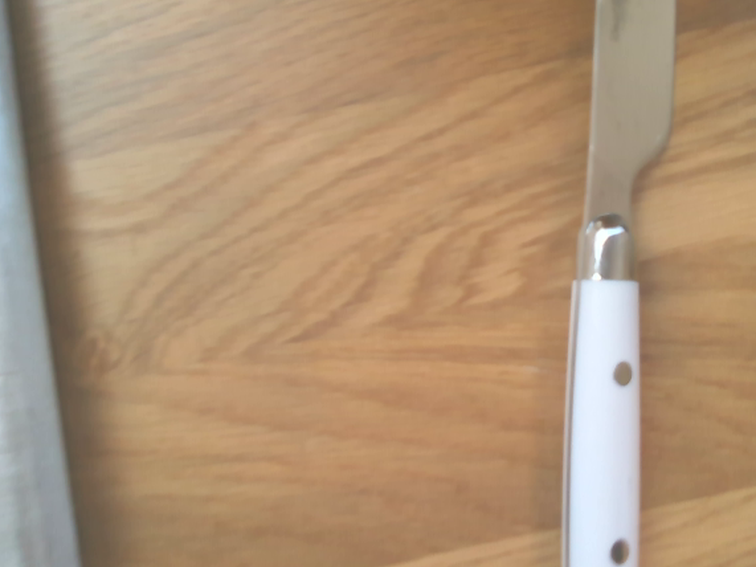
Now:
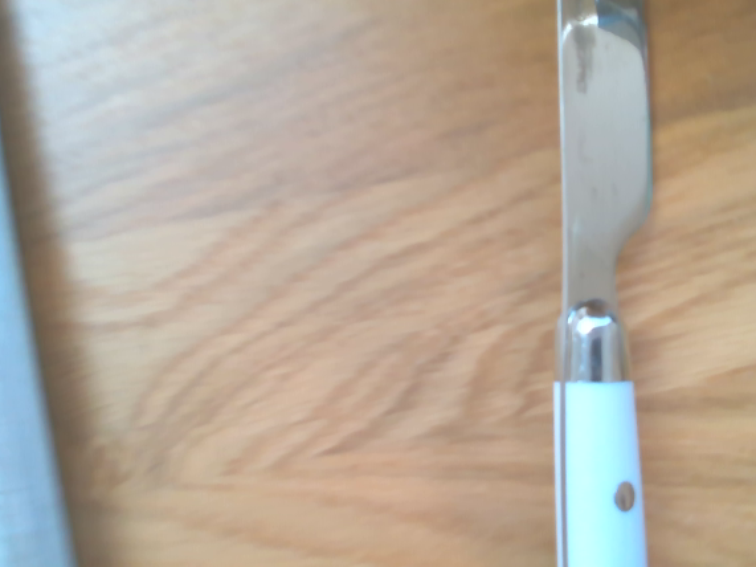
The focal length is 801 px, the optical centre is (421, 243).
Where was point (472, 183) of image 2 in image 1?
[426, 106]
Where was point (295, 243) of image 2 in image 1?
[269, 158]
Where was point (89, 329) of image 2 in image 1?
[85, 235]
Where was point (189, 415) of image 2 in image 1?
[173, 310]
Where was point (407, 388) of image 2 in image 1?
[366, 287]
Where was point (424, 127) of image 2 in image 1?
[384, 57]
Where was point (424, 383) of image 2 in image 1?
[382, 282]
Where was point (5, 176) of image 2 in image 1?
[17, 100]
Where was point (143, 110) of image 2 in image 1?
[138, 43]
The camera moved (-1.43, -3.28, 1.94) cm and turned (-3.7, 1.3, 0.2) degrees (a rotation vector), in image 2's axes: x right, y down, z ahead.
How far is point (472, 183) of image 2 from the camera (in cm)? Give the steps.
Same point in image 1: (426, 106)
Lens distortion: small
Without the rotation = (426, 106) rotated by (3.7, -1.3, -0.2) degrees = (407, 52)
Disparity in y = 52 - 183 = -131 px
Pixels from centre = 52 - 243 = -191 px
Depth = (focal length * move down - pixels from centre * move ahead) / disparity = (801 * (-3.28) - (-191) * 1.94) / (-131) = (-2627.28 - (-370.54)) / (-131) = -2256.74 / (-131) = 17.2 cm
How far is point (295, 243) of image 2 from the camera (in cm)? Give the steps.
Same point in image 1: (269, 158)
Lens distortion: small
Without the rotation = (269, 158) rotated by (3.7, -1.3, -0.2) degrees = (248, 105)
Disparity in y = 105 - 243 = -138 px
Pixels from centre = 105 - 243 = -138 px
Depth = (focal length * move down - pixels from centre * move ahead) / disparity = (801 * (-3.28) - (-138) * 1.94) / (-138) = (-2627.28 - (-267.72)) / (-138) = -2359.56 / (-138) = 17.1 cm
